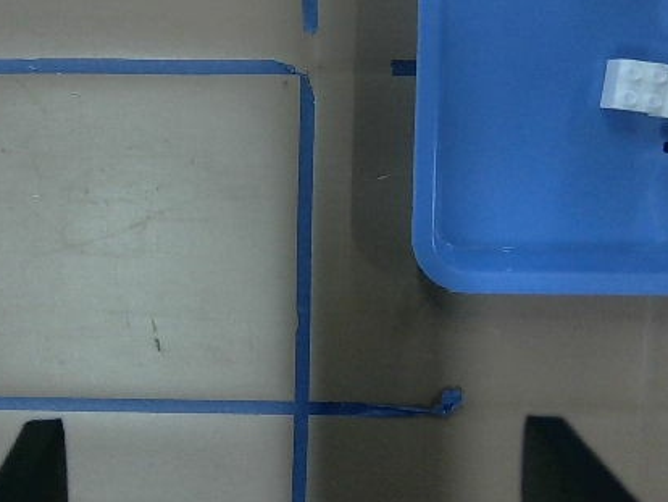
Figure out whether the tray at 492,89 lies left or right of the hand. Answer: right
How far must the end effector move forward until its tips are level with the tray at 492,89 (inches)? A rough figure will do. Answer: 14
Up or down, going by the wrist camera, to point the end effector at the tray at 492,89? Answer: up
